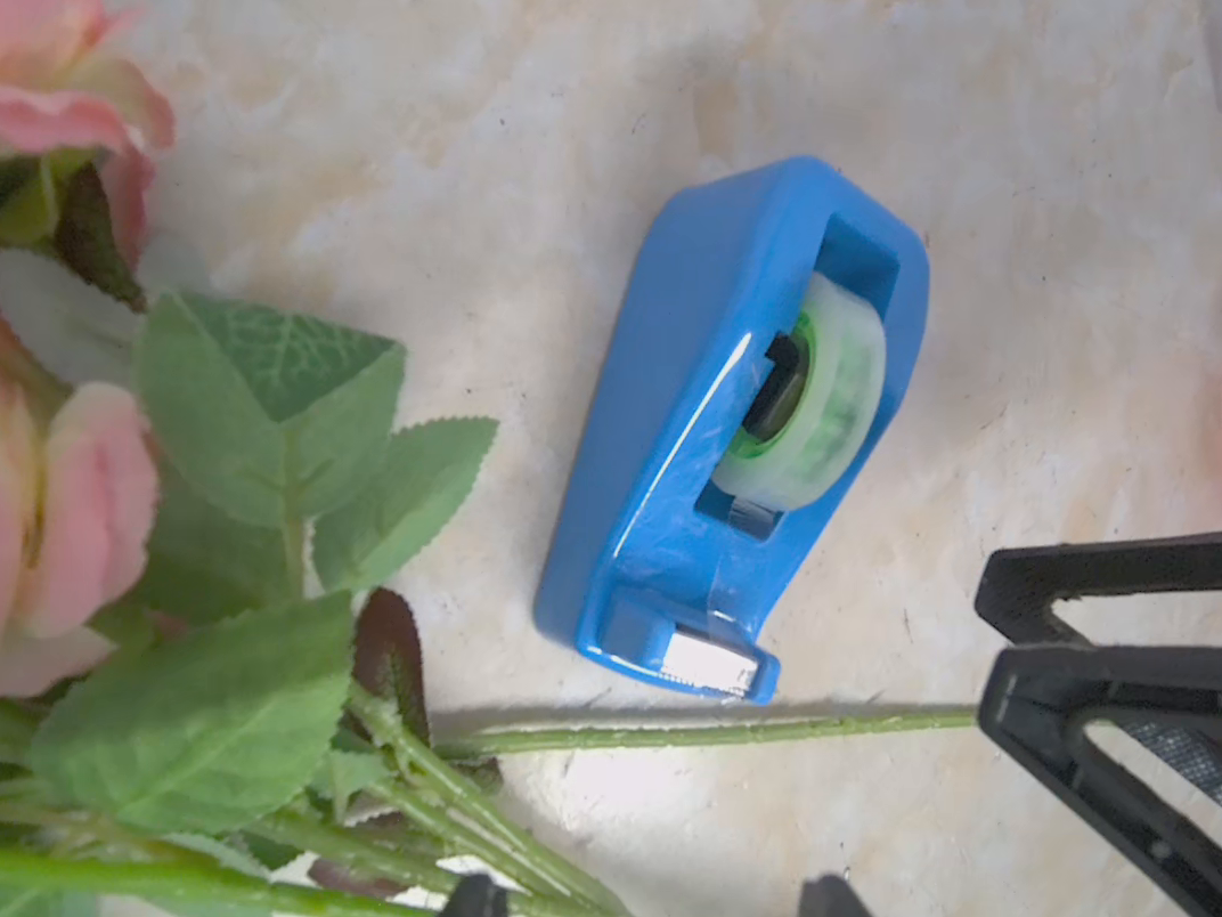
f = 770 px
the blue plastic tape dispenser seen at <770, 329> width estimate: 6.3 centimeters
